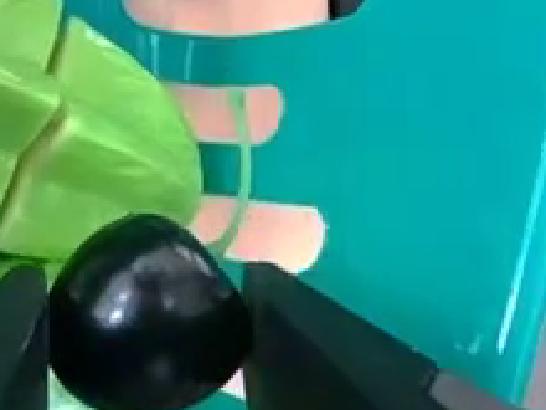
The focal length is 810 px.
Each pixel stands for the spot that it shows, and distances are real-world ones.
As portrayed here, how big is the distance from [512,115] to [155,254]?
0.064 meters

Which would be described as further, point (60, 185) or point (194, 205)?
point (194, 205)

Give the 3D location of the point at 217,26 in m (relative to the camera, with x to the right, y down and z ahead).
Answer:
(-0.014, -0.045, 0.201)

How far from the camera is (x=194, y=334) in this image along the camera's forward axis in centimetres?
10.1

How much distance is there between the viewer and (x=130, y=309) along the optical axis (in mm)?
98

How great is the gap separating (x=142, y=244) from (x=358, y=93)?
0.247 feet

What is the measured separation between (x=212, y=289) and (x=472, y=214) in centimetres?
5.2

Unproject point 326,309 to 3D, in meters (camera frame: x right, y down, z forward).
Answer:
(0.005, 0.012, 0.095)

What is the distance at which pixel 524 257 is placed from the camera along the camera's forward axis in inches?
5.12

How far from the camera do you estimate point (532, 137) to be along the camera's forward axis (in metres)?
0.132

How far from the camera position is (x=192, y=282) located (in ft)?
0.335

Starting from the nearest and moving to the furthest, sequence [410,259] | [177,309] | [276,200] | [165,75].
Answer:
1. [177,309]
2. [410,259]
3. [276,200]
4. [165,75]

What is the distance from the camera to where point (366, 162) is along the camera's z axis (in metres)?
0.160

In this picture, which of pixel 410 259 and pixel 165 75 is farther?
pixel 165 75

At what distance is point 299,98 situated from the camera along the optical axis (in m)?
0.179

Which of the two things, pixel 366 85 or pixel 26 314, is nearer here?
pixel 26 314

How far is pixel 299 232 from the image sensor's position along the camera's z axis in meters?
0.170

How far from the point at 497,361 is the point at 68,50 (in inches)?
3.76

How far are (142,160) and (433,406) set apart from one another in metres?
0.107

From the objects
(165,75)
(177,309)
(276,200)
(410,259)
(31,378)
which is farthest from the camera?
(165,75)

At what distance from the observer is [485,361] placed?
0.132 metres

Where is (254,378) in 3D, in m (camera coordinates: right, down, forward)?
(-0.003, 0.021, 0.101)

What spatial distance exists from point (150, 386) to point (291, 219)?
7.7cm
